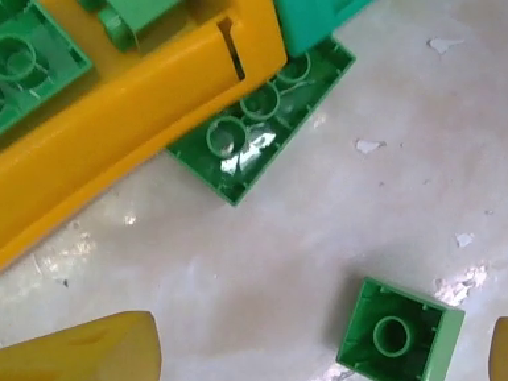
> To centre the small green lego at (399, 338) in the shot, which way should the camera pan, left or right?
right
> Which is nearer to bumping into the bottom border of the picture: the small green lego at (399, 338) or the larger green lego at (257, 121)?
the small green lego
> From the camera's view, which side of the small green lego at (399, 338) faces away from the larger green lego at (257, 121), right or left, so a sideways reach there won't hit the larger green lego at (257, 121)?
right
